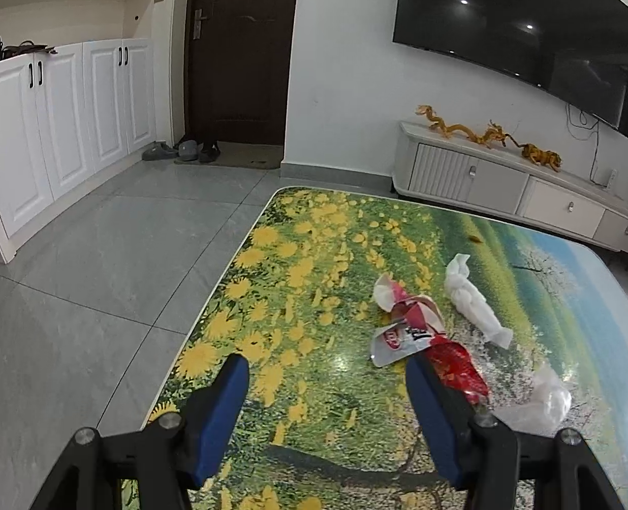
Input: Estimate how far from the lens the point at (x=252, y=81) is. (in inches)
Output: Roughly 78.4 in.
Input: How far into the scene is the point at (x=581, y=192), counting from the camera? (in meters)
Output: About 1.167 m.
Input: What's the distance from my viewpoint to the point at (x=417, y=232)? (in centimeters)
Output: 38.4 cm, roughly.
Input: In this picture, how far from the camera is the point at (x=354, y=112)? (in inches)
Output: Roughly 58.2 in from the viewpoint.
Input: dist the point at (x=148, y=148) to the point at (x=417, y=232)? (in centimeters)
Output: Somewhere around 232.3 cm.
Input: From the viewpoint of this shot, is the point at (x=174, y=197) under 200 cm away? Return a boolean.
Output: true
